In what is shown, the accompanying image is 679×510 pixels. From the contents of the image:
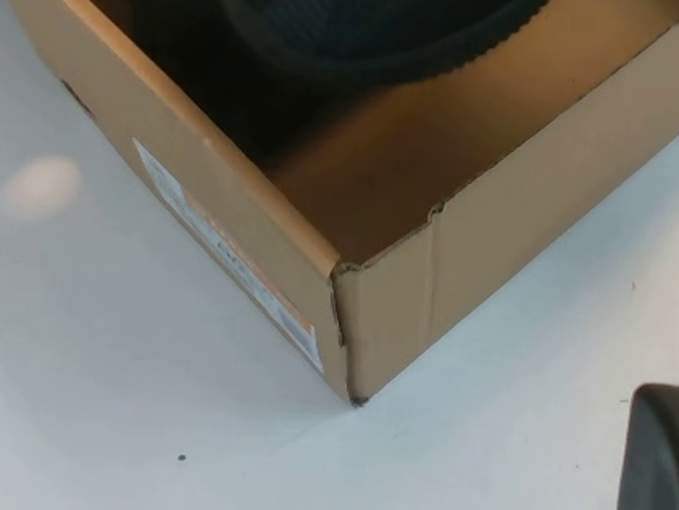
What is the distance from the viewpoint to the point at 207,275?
41.9 centimetres

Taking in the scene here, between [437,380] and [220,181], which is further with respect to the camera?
[437,380]

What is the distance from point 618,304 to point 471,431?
81 millimetres

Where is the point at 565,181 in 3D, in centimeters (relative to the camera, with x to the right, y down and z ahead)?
(8.0, -2.6, 35.0)

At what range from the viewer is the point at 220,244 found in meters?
0.379

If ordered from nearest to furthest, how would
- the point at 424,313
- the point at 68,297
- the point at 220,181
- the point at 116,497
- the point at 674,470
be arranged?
the point at 674,470 < the point at 220,181 < the point at 424,313 < the point at 116,497 < the point at 68,297

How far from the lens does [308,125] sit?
1.458ft

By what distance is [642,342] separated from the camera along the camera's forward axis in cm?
39.3

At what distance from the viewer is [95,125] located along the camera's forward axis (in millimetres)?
458

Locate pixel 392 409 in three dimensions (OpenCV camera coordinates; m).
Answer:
(0.021, 0.061, 0.387)

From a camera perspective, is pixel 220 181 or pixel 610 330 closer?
pixel 220 181

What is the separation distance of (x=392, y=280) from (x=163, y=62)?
0.479 ft

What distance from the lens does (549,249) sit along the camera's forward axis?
0.413m

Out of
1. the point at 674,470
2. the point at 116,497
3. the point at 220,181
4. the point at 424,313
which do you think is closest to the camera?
the point at 674,470

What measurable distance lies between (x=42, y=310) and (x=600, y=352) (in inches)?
9.16

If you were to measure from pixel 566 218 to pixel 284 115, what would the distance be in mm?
128

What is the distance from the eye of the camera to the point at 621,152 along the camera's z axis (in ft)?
1.243

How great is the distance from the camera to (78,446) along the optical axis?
1.279ft

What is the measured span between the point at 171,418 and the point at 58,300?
75mm

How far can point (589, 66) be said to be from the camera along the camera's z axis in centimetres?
44.8

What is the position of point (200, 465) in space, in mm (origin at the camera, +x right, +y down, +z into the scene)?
(-54, 83, 383)

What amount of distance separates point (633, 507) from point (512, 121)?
34.2 cm

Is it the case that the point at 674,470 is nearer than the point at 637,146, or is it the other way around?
the point at 674,470
